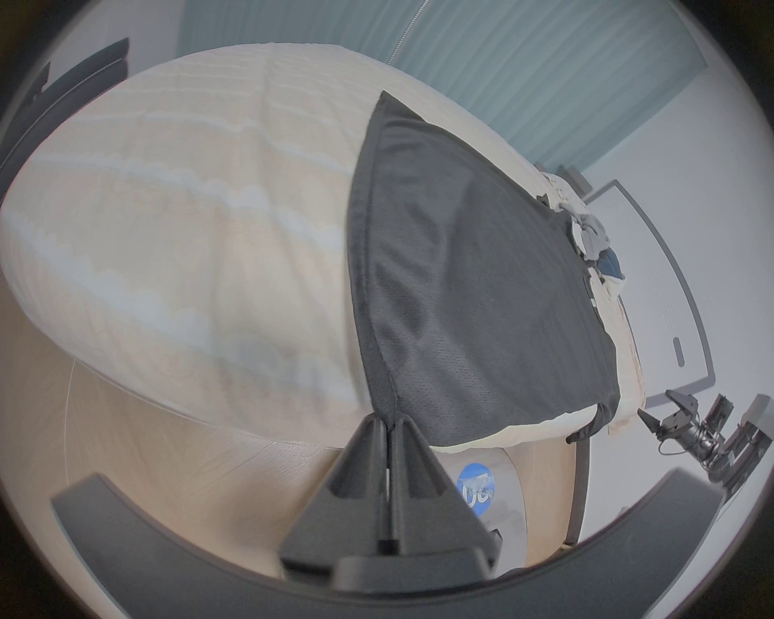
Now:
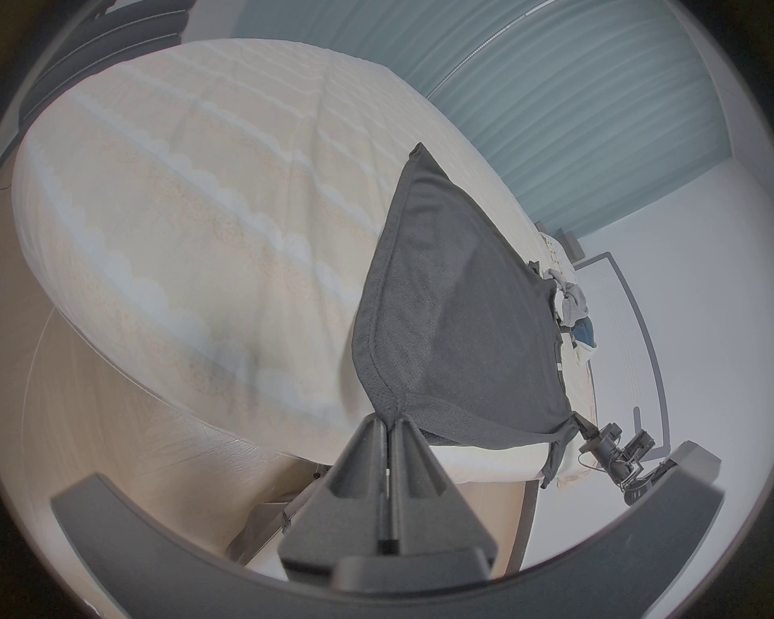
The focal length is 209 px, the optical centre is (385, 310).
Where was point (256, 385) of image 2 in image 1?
[222, 356]
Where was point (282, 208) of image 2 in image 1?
[235, 169]
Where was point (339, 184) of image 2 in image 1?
[298, 138]
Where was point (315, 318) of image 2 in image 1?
[285, 267]
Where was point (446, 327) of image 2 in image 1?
[455, 256]
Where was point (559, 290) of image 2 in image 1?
[575, 223]
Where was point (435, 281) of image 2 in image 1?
[429, 210]
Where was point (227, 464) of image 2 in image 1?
[269, 469]
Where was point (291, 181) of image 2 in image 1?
[243, 146]
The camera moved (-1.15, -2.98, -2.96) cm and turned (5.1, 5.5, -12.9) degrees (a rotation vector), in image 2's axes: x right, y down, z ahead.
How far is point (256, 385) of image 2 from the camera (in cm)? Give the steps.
Same point in image 1: (222, 356)
Lens distortion: too large to triangulate
Depth ~ 9.4 cm
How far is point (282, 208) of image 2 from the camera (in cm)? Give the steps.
Same point in image 1: (235, 169)
Lens distortion: too large to triangulate
Depth ~ 13.0 cm
